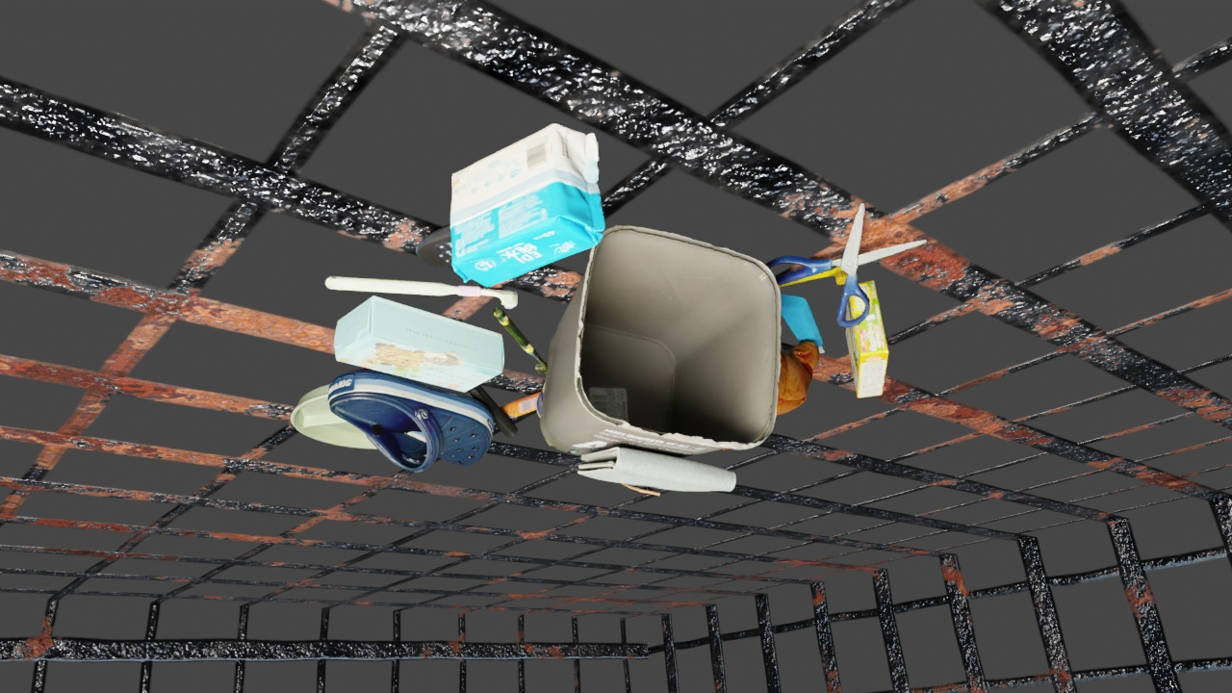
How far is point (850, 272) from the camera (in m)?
0.878
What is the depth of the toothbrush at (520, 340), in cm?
103.4
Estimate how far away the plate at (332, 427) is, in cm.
119.4
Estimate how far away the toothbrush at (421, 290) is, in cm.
89.1
